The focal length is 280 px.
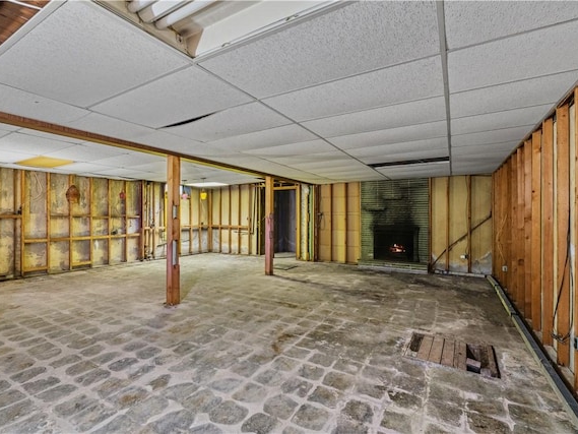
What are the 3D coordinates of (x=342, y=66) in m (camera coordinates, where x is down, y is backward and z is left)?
(-0.98, -1.86, -0.35)

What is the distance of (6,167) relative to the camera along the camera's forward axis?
225 inches

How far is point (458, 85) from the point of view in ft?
7.12

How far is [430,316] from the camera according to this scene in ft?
12.8

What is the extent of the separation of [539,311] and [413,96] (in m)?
2.86

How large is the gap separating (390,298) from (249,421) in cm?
349

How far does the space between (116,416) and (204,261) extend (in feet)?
22.1

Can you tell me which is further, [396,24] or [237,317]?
[237,317]

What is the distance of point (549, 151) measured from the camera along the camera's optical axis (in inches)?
116

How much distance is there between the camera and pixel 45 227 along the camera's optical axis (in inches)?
255

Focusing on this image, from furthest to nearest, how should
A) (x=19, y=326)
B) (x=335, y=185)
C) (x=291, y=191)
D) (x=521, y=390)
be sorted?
(x=291, y=191) → (x=335, y=185) → (x=19, y=326) → (x=521, y=390)

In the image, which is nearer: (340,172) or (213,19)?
(213,19)

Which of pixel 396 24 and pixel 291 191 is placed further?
pixel 291 191

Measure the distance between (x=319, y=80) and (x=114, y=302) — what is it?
4.45 m

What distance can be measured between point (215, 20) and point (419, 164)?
4.67m

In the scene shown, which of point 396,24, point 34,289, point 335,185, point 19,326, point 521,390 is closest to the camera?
point 396,24

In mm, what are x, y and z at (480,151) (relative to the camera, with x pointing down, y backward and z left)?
(-985, -4367, -2897)

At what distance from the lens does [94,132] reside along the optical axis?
3.29 metres

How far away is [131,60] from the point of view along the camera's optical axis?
1746 mm

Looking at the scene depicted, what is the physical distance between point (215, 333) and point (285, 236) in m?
7.93

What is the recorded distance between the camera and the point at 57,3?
1257mm

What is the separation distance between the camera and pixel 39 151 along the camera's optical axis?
4360 millimetres

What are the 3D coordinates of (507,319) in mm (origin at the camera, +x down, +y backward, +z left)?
(1348, -3810, -2867)
